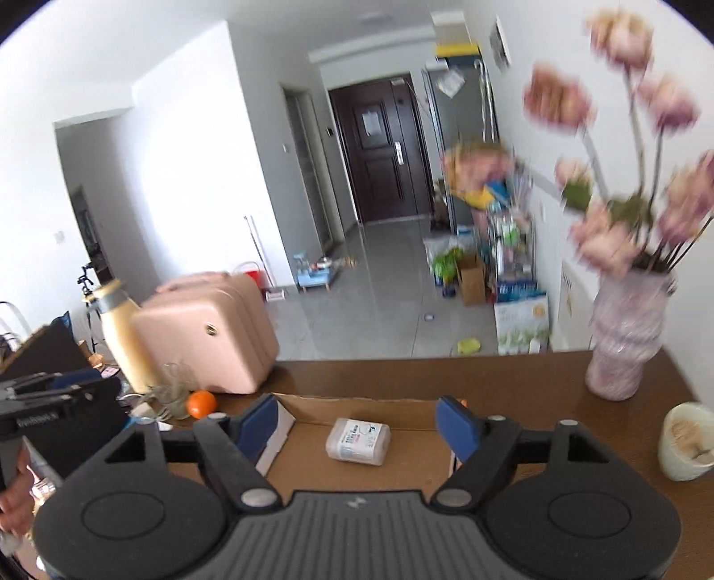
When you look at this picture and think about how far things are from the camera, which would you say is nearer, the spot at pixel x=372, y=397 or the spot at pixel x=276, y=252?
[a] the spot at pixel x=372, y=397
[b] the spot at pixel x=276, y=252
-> a
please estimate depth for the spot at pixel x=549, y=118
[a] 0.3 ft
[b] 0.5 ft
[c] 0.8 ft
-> c
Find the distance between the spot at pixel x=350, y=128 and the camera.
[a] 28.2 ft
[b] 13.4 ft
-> b
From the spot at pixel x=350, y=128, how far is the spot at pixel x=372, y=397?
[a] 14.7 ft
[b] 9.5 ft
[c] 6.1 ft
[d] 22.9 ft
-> a
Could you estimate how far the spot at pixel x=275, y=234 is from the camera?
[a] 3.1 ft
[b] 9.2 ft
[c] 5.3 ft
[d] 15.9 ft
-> b
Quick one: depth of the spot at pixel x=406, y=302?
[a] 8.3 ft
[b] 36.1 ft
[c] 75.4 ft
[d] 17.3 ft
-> a
